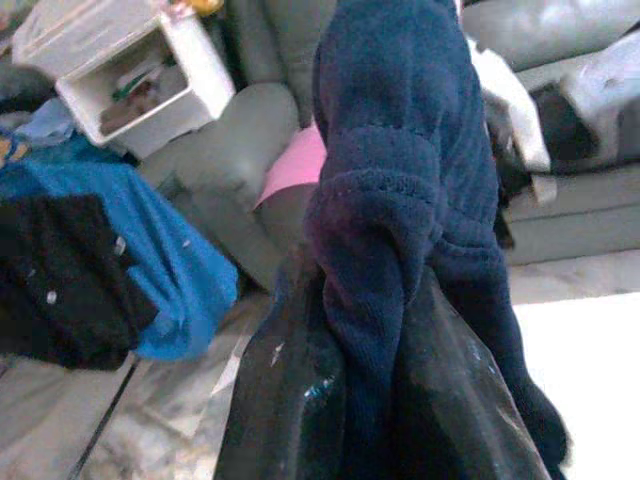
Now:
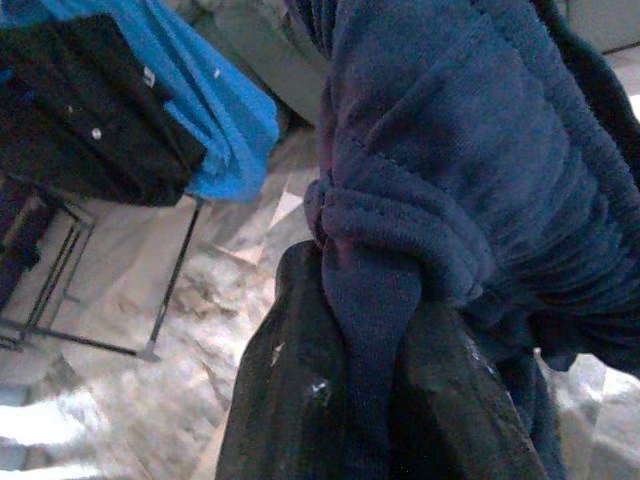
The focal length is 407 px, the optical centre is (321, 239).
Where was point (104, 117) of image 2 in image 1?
[64, 281]
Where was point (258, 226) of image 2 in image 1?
[199, 391]
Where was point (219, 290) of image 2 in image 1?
[142, 467]
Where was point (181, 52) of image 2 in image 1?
[155, 224]
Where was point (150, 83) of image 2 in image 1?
[120, 251]
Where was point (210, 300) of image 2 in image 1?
[129, 479]
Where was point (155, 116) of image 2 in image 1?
[116, 281]
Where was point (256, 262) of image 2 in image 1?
[191, 435]
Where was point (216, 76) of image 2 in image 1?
[185, 245]
